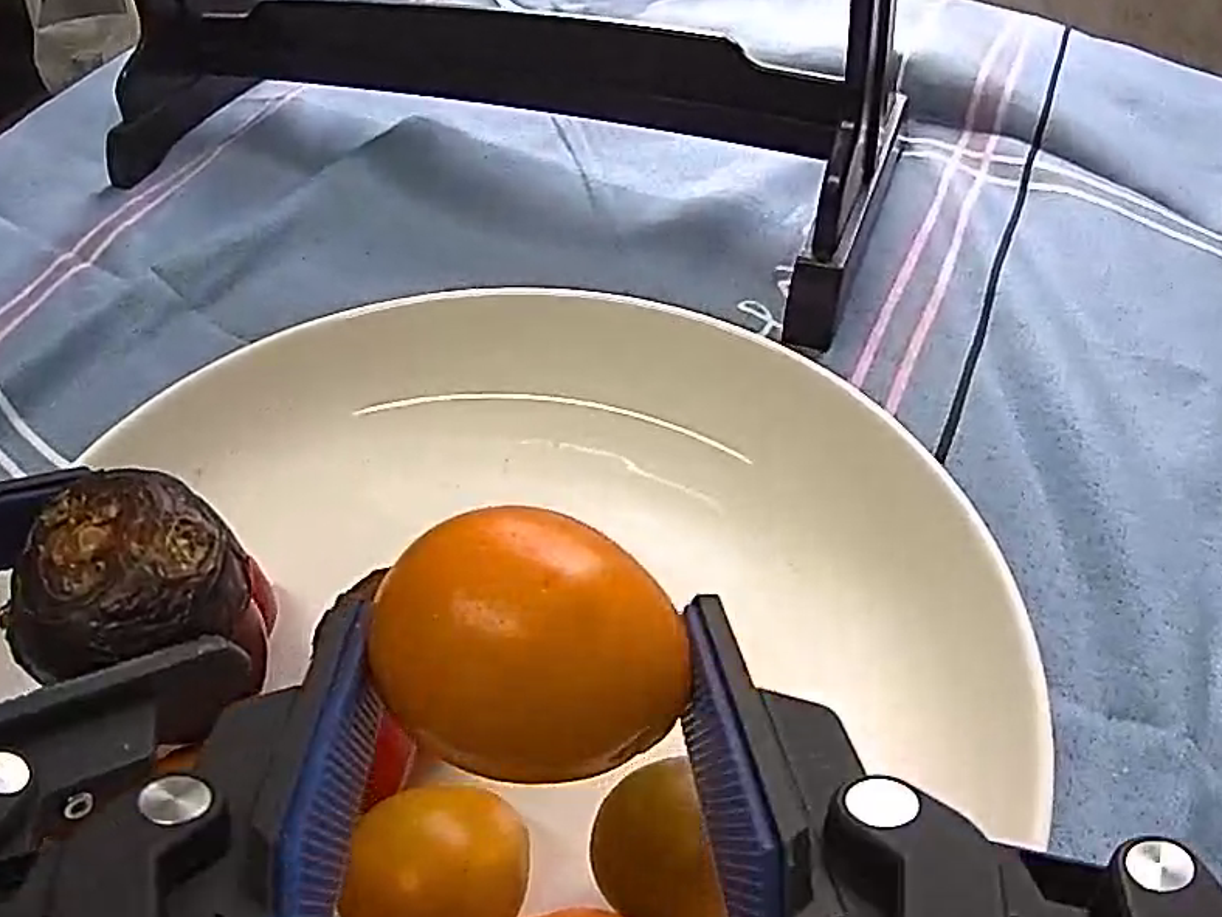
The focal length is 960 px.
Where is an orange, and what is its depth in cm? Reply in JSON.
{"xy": [529, 650], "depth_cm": 10.2}
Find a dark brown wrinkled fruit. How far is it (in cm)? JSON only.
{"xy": [134, 567], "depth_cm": 14.2}
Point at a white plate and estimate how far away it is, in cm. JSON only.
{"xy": [728, 461], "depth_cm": 24.9}
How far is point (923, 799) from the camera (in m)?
0.075
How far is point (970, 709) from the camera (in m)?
0.180
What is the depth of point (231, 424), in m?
0.268
